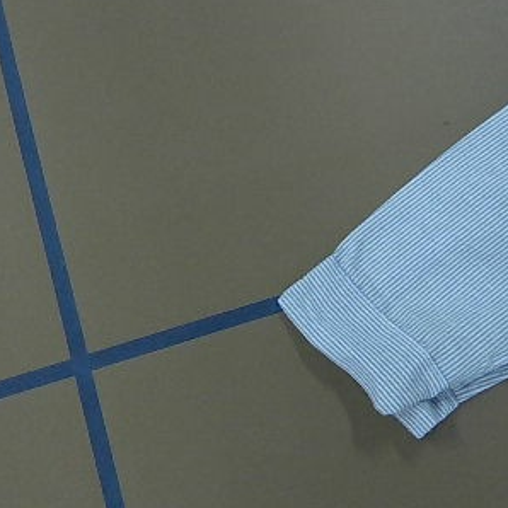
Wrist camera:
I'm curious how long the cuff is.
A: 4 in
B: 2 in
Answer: A
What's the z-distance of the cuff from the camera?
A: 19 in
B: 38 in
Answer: A
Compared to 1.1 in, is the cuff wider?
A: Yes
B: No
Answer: A
